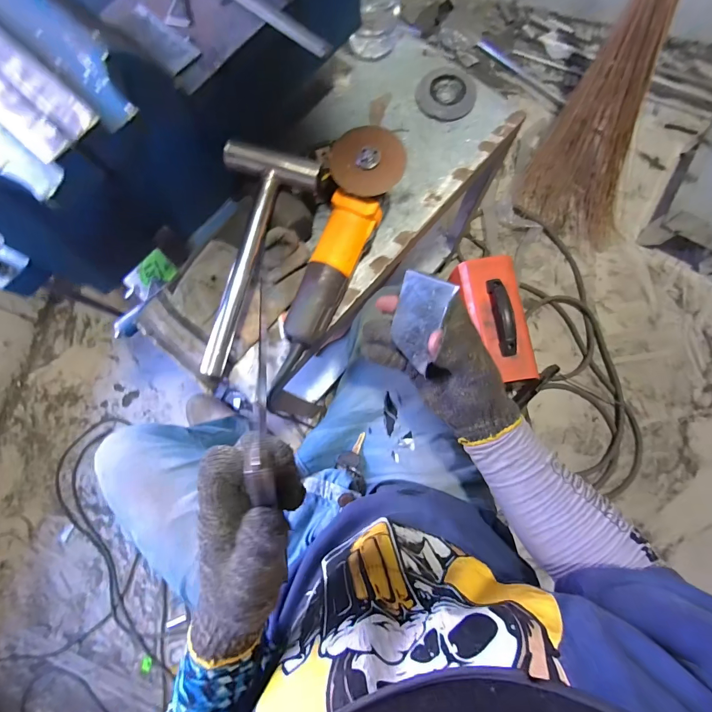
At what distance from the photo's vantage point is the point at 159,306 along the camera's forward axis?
50.5cm

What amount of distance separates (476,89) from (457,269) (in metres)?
0.406

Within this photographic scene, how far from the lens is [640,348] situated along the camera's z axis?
3.416 ft

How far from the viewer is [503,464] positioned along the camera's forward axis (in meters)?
0.364

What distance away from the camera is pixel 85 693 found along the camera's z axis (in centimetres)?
89.9

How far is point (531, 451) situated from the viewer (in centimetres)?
35.7

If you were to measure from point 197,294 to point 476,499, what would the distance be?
0.462 metres

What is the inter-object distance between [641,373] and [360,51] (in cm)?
104.5

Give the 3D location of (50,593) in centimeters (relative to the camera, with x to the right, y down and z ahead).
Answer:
(-80.5, 62.6, 95.7)

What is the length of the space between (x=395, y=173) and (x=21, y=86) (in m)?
0.365

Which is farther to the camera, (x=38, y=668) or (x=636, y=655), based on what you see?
(x=38, y=668)

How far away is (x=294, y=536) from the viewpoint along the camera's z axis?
0.457 m

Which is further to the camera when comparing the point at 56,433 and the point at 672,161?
the point at 672,161

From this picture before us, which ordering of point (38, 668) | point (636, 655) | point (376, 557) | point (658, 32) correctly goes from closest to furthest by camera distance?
point (636, 655) < point (376, 557) < point (658, 32) < point (38, 668)

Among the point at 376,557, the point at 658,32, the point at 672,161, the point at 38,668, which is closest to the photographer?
the point at 376,557

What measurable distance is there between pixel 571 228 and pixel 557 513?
3.395ft

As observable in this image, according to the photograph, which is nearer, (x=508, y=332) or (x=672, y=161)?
(x=508, y=332)

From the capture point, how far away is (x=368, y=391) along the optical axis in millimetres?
529

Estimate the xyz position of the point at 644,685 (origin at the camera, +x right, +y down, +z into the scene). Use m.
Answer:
(0.147, 0.168, 0.186)

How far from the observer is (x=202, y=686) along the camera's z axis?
0.259m

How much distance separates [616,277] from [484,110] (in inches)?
30.49

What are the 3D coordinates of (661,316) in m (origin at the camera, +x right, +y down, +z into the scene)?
(0.885, -0.114, 1.073)

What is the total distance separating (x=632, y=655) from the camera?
7.94 inches
